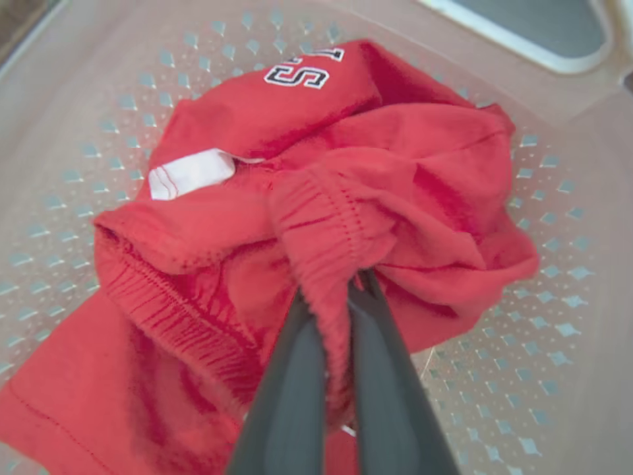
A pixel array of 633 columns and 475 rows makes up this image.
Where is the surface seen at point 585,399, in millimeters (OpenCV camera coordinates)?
(95, 58, 104)

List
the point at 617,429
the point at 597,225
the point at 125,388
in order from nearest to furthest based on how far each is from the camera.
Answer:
1. the point at 617,429
2. the point at 597,225
3. the point at 125,388

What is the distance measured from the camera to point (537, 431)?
0.384ft

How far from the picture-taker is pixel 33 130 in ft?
0.398

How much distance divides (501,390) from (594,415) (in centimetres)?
4.2

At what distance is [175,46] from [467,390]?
21.4 centimetres

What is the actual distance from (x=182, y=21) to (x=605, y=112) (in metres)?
0.165

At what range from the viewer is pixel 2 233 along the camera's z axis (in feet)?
0.428

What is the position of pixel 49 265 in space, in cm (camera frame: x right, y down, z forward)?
(-12.2, 1.3, 15.5)

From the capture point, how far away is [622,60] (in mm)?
84

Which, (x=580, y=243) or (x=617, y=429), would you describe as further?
(x=580, y=243)

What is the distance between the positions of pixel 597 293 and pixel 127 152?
21.4 cm

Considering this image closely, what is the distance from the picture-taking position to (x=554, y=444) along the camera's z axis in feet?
0.359

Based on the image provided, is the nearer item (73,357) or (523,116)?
(523,116)

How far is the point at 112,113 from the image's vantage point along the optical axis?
0.145 metres

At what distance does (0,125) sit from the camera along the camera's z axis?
111 millimetres

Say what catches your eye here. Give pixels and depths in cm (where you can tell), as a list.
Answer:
- basket (624, 218): 10.3 cm
- clothing (399, 165)

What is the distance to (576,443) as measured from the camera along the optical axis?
0.335 ft
